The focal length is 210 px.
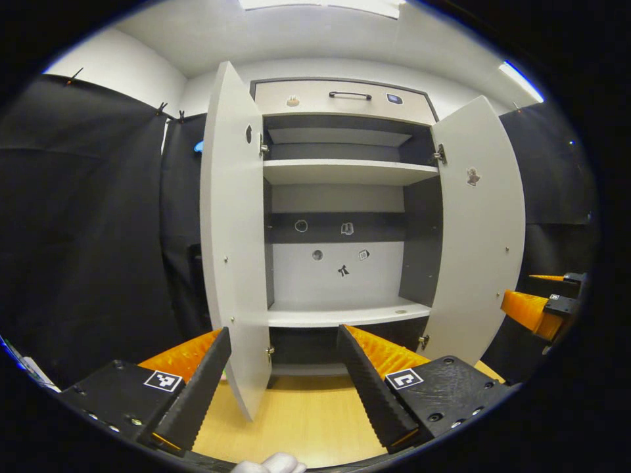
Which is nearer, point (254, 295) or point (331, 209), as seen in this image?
point (254, 295)

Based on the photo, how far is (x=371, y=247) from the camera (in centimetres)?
72.6

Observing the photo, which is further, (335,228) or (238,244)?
(335,228)

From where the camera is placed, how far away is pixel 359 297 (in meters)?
0.741

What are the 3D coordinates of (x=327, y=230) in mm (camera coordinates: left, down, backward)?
(-42, -21, -711)

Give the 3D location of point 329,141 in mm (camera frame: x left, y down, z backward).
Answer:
(-57, -363, -646)

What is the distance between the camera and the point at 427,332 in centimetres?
47.6

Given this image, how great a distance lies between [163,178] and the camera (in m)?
0.761

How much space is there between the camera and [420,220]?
1.973 ft

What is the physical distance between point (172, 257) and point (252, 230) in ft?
2.240

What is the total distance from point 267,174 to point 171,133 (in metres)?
0.773

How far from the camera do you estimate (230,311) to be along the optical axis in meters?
0.241

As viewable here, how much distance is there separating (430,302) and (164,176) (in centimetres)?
118.6

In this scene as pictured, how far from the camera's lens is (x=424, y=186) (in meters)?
0.553

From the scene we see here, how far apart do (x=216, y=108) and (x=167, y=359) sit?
280mm

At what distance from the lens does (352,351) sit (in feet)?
0.369

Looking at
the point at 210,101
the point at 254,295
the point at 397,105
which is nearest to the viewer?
the point at 210,101

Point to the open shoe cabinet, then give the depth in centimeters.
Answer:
(342, 197), 70.4 centimeters
